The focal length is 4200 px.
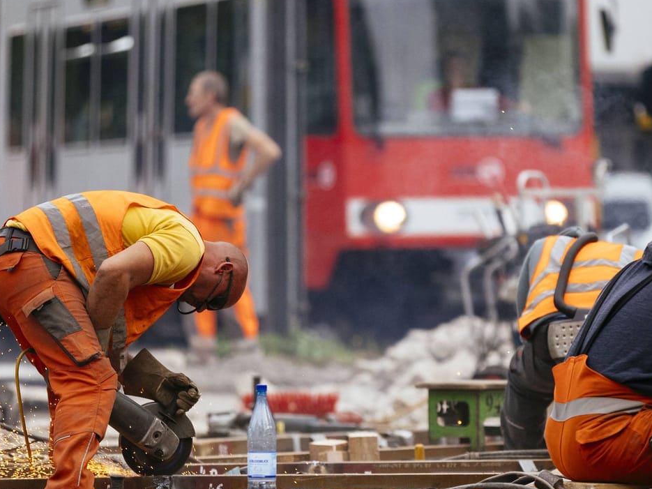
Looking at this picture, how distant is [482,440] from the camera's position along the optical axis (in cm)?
2044

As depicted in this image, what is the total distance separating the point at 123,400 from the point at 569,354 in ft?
7.64

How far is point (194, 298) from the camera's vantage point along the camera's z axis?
1574 centimetres

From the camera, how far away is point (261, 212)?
1454 inches

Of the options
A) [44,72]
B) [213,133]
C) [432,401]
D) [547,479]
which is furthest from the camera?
[44,72]

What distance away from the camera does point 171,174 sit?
1524 inches

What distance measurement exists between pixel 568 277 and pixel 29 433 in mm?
3715

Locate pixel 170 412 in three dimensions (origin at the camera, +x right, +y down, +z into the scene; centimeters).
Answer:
(-61, 66, 1657)

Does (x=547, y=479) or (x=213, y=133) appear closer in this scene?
(x=547, y=479)

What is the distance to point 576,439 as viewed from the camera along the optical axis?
1406 cm

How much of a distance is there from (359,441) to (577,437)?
15.5 ft

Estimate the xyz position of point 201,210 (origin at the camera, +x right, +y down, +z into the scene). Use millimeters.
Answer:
(-998, -275, 33770)

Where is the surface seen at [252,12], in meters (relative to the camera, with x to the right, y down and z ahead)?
(-0.65, -2.06, 37.20)

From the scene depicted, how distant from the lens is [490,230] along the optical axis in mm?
35483

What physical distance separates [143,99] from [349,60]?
4.15 m

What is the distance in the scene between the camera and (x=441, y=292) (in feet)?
122

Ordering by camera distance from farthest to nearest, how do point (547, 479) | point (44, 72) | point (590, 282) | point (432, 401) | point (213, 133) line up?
point (44, 72)
point (213, 133)
point (432, 401)
point (590, 282)
point (547, 479)

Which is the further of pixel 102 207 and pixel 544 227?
pixel 544 227

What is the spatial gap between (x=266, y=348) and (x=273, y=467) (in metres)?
19.3

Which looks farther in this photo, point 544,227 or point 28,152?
point 28,152

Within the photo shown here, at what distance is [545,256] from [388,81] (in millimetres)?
18789

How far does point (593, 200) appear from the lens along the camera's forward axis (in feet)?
105

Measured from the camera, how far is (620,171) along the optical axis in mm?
75614
